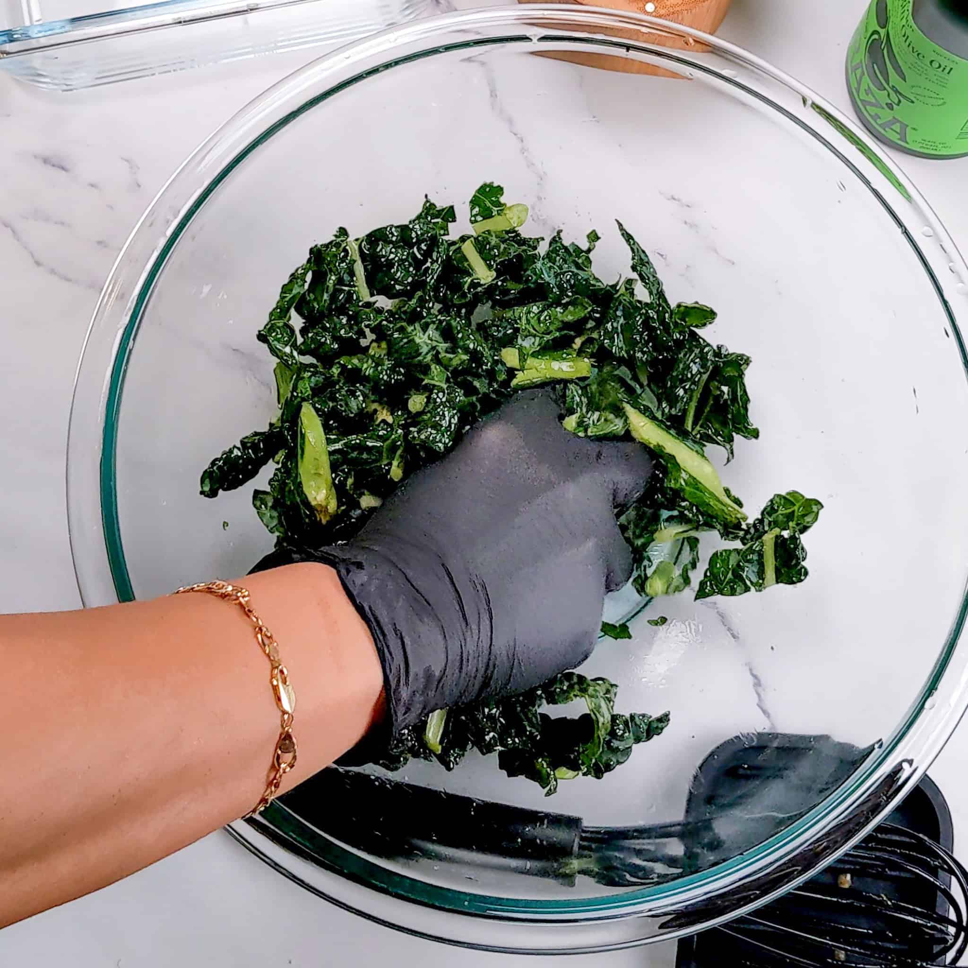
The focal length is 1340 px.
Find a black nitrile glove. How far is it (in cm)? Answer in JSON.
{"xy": [490, 559], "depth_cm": 43.5}
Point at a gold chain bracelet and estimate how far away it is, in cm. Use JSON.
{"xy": [276, 682], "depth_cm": 37.0}
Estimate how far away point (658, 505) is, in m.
0.472
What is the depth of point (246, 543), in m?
0.493
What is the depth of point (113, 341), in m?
0.472
